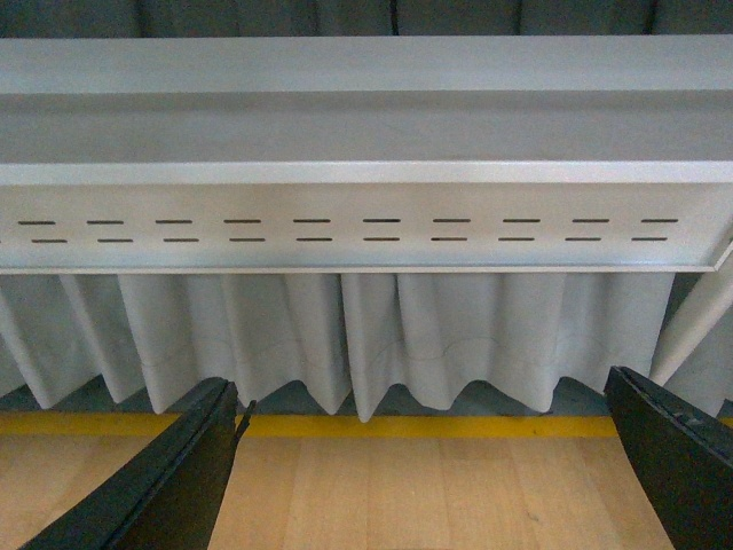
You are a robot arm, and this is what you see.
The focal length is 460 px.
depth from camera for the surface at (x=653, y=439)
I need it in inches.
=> 3.3 in.
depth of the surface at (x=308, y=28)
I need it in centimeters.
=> 51.8 cm.
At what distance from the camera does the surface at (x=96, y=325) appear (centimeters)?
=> 71.9 cm.
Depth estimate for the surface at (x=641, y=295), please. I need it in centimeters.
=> 65.1 cm.
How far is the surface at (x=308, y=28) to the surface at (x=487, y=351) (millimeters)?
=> 540 mm.
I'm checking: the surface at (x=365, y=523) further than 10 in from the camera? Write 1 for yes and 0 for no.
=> 1
